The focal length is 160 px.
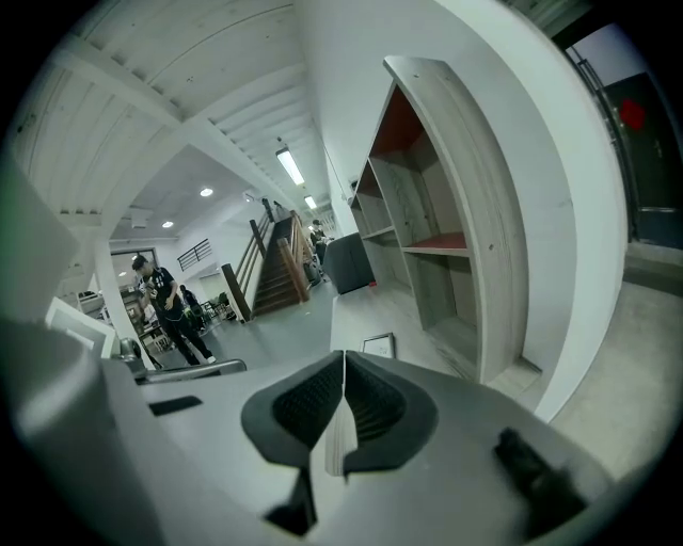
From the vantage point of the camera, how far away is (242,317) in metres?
3.082

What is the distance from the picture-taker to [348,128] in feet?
2.421

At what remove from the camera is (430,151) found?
31.1 cm

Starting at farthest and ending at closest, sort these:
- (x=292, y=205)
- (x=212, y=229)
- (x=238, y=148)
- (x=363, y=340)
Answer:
(x=292, y=205) > (x=212, y=229) > (x=238, y=148) > (x=363, y=340)

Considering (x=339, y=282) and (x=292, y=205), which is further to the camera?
(x=292, y=205)

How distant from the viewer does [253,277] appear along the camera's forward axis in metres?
3.533

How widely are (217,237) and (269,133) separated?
8.247 feet

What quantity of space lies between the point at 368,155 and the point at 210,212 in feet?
14.668

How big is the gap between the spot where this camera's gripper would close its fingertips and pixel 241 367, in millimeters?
131

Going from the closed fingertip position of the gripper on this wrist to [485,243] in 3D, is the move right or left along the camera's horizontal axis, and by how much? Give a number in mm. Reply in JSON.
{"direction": "right", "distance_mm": 195}

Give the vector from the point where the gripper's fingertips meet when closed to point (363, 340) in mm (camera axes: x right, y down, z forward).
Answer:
(72, 187, 440)

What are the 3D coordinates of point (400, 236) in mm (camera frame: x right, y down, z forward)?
(151, -101, 418)

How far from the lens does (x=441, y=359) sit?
340mm

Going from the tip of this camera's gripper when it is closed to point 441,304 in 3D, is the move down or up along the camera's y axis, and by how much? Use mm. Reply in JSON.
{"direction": "down", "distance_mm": 44}

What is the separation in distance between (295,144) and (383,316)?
2874 millimetres

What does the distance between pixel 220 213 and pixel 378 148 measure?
4.319 metres

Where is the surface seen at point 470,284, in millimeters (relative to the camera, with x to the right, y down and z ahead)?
(333, 29, 367)

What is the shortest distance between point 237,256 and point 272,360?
286.8cm

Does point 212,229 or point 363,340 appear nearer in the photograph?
point 363,340

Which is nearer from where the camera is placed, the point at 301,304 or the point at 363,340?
the point at 363,340

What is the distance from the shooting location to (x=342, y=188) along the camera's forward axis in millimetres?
1847

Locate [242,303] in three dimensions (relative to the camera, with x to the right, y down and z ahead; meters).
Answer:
(-2.197, 0.644, 3.098)

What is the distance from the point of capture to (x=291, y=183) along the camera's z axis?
341.1 centimetres

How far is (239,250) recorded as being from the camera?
3369 millimetres

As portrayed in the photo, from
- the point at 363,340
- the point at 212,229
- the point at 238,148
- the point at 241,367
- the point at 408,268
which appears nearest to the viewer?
the point at 241,367

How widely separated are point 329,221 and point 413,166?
389.5 cm

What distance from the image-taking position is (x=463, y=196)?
16.5cm
